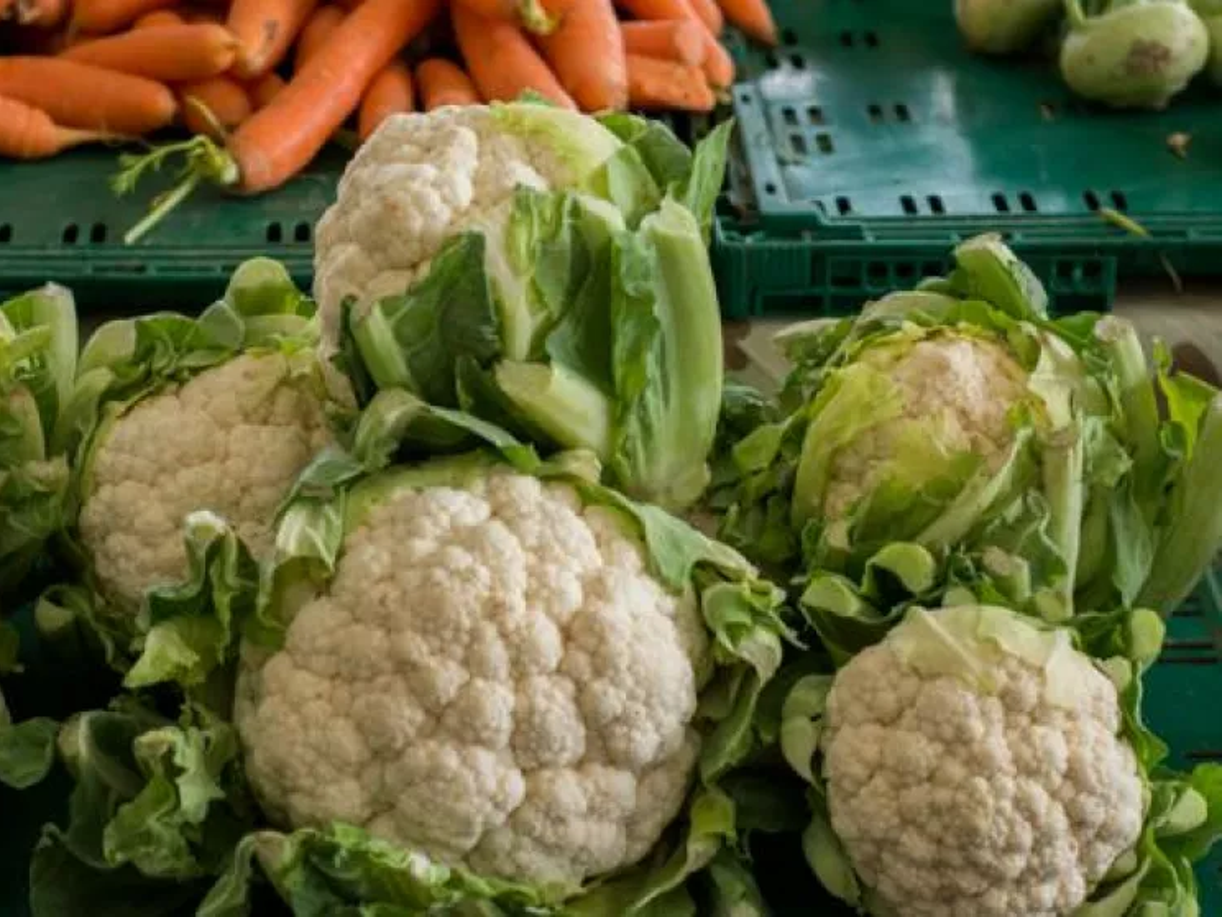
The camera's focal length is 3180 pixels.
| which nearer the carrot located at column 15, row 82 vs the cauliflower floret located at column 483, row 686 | the cauliflower floret |
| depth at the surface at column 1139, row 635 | 1.156 m |
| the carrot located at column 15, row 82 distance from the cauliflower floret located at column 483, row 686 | 0.710 m |
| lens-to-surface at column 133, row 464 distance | 1.234 m |
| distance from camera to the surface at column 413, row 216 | 1.157 m |
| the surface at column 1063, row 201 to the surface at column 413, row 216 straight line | 0.544 m |
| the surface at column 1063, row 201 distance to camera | 1.591 m |
